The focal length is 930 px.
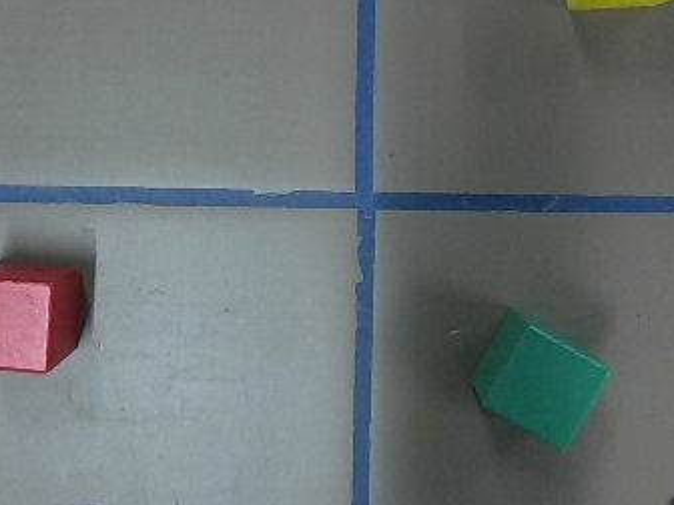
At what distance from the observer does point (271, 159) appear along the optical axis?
1.714 feet

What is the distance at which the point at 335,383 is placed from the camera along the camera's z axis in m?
0.54

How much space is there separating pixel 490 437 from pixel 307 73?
233 mm

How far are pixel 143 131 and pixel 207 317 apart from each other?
0.11 meters

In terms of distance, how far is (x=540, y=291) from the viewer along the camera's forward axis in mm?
531

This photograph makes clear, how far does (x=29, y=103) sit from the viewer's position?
520mm

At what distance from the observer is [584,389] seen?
49.0cm

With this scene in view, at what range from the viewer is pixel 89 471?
0.55 meters

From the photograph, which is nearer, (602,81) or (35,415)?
(602,81)

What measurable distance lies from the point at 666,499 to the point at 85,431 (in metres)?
0.34

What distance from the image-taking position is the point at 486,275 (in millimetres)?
530

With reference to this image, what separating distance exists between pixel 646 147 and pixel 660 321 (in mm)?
99

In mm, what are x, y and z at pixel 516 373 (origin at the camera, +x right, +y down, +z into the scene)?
(93, 63, 492)

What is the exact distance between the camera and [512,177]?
1.713 feet

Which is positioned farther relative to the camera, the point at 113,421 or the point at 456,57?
the point at 113,421

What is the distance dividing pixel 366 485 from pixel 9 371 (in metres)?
0.22

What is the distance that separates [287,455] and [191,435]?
2.25 inches

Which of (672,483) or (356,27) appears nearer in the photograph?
(356,27)

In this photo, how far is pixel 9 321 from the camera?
19.06 inches

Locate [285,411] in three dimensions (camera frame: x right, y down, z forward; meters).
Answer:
(-0.030, 0.092, 0.544)

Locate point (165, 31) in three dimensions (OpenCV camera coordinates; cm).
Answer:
(-9.7, -12.5, 51.3)
